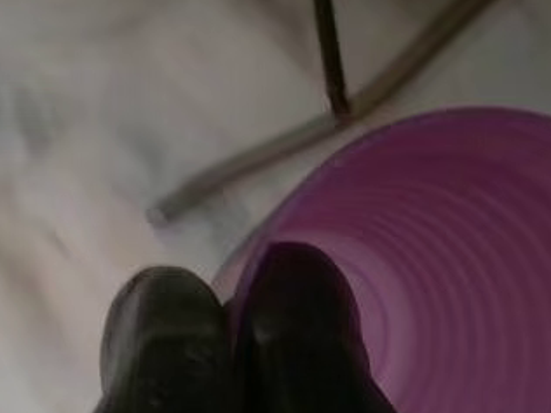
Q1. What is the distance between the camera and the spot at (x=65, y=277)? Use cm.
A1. It's 76 centimeters away.

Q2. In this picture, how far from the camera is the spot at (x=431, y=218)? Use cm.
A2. It's roughly 15 centimeters from the lens.

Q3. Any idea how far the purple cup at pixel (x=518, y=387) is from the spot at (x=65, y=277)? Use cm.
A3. Looks like 67 centimeters.

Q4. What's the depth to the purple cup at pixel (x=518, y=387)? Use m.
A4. The purple cup at pixel (x=518, y=387) sits about 0.15 meters away.

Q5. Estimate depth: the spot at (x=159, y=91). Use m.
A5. The depth is 0.85 meters.

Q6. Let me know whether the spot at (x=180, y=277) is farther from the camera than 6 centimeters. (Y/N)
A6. Y.

